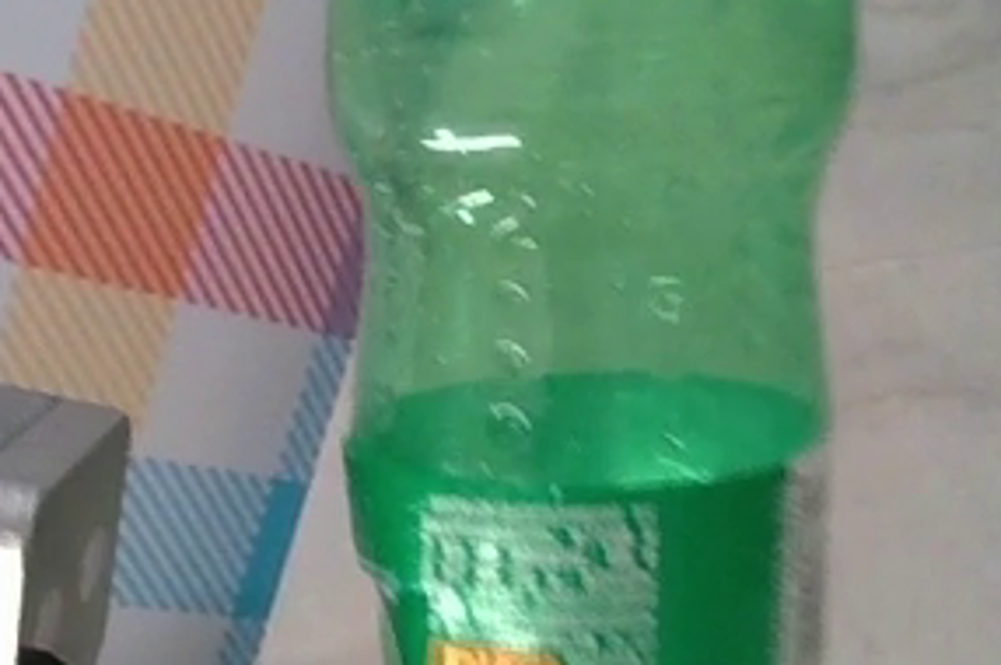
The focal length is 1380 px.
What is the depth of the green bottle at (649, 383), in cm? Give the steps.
True size ≈ 5.6 cm
Edge pixels: (358, 383), (827, 383)
Size in the image = 827 - 358 = 469 px
Depth = focal length × true size / size in the image = 1380 × 5.6 / 469 = 16.5 cm
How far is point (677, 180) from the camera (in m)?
0.151
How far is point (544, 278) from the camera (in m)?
0.154
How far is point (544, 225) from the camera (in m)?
0.154
